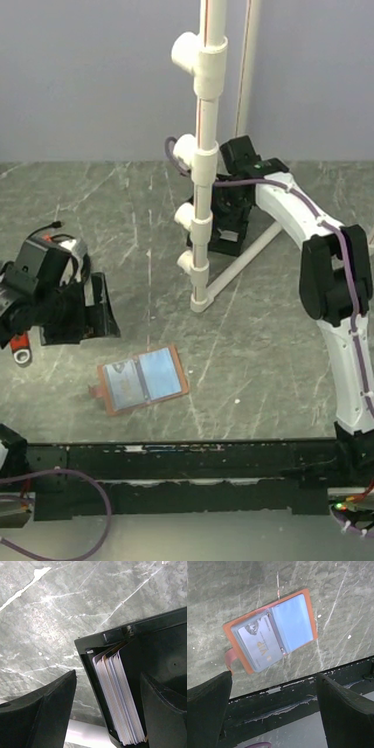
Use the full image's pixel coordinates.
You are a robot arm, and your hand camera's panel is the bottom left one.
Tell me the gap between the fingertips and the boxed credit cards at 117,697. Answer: 21 mm.
